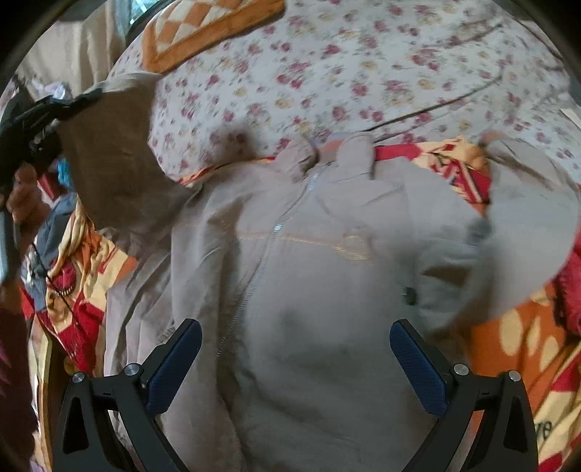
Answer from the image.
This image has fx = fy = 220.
- How far does the spot at pixel (430,418) lie from the point of view of this shot (millimeters)? A rough figure will do. Just the number.
= 99
- What's the distance from my viewpoint to the spot at pixel (245,309) (millimeters)? A rough figure will do. Just the number.
= 201
- Which is nearer to the camera, would you say: the spot at pixel (358,308) or the spot at pixel (187,340)?
= spot at pixel (187,340)
- How far does the spot at pixel (358,308) sit from the spot at pixel (187,340) (millimeters)? A rough figure will do. Just the number.
= 127
